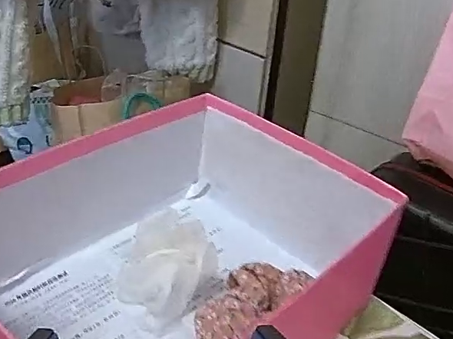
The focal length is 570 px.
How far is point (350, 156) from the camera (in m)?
1.102
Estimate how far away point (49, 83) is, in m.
1.511
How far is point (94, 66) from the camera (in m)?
1.673
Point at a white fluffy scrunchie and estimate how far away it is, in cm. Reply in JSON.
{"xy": [167, 264], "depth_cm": 42.1}
